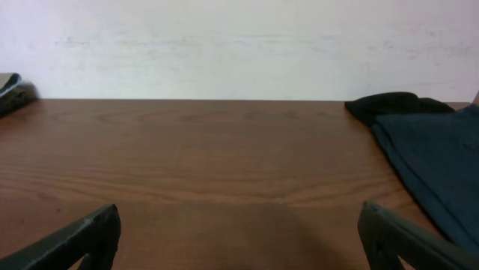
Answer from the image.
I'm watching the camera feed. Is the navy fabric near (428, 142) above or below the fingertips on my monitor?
above

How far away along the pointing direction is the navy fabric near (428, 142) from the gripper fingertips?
around 28.1 cm

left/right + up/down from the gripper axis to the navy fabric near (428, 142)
right 30.9 cm; down 10.4 cm

